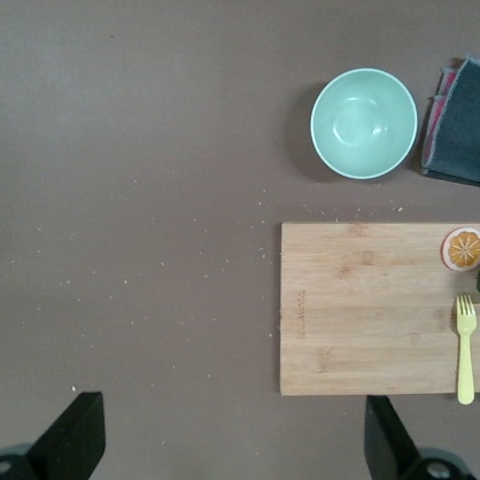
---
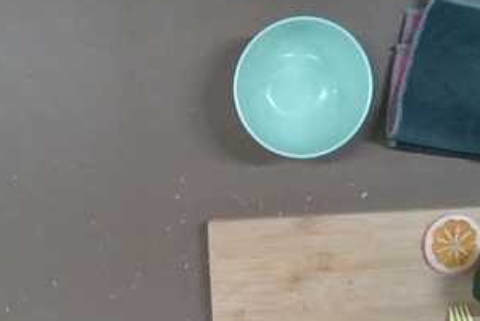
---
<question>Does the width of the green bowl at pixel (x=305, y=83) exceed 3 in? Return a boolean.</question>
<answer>true</answer>
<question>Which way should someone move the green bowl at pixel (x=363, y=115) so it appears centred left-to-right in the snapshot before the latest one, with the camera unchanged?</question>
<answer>left</answer>
